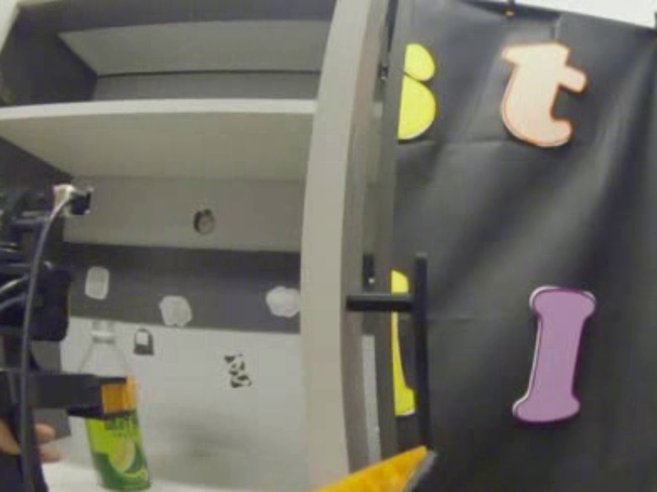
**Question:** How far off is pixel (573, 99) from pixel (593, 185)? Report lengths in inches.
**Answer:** 9.0

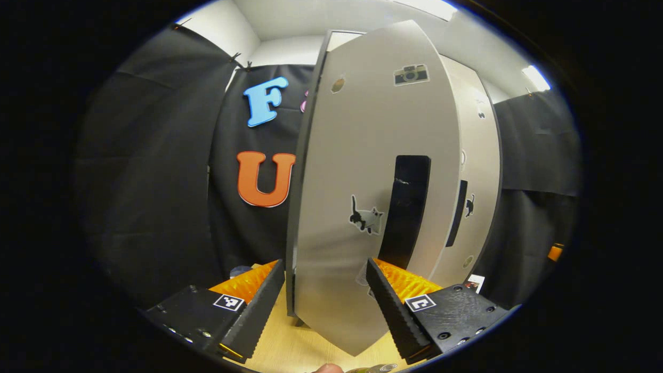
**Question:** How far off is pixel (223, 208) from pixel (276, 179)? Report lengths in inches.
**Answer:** 13.7

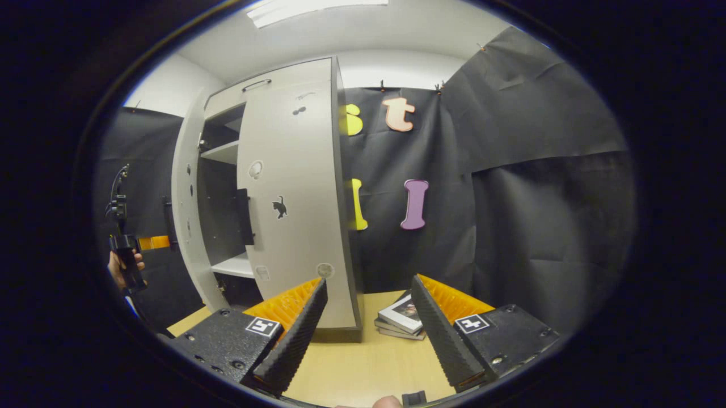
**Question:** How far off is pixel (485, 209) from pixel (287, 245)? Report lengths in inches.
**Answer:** 34.2

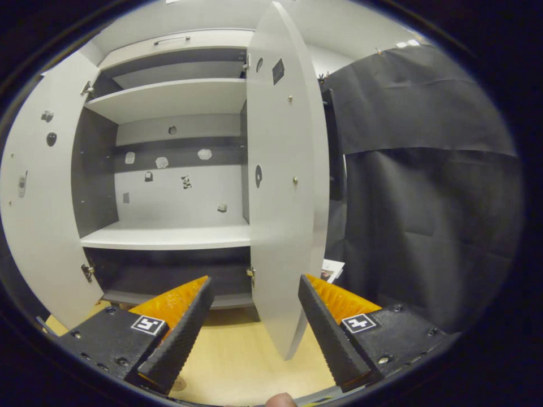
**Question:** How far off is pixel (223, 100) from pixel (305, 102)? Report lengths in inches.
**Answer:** 17.3

